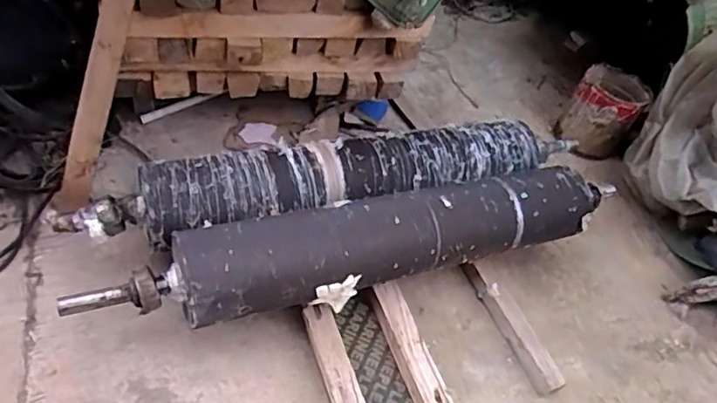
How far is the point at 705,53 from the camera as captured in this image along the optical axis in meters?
1.934

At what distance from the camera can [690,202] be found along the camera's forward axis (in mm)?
1943

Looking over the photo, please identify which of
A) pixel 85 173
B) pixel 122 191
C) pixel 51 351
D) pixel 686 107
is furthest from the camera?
pixel 686 107

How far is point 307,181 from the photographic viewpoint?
156.5cm

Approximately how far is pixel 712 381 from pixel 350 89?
1.475 metres

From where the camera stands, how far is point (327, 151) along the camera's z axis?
63.60 inches

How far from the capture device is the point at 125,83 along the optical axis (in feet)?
5.896

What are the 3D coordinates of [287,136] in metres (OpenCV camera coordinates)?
(-0.267, -0.244, 2.099)

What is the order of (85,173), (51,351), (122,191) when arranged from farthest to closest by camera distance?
1. (122,191)
2. (85,173)
3. (51,351)

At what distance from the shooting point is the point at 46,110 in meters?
1.777

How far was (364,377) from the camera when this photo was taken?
1.496 metres

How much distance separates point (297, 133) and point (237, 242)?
0.829m

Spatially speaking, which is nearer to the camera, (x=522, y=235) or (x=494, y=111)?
(x=522, y=235)

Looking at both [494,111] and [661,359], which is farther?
[494,111]

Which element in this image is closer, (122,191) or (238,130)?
(122,191)

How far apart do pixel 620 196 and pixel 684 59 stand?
1.771 feet

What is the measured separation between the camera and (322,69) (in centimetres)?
192.1

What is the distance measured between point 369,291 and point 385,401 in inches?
12.46

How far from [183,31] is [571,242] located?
4.810 feet

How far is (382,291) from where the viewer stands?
64.36 inches

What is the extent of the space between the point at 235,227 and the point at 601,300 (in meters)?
1.220

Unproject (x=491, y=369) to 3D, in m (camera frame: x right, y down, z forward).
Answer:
(0.382, 0.482, 1.606)

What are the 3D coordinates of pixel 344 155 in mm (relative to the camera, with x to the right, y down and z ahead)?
(-39, -133, 1625)
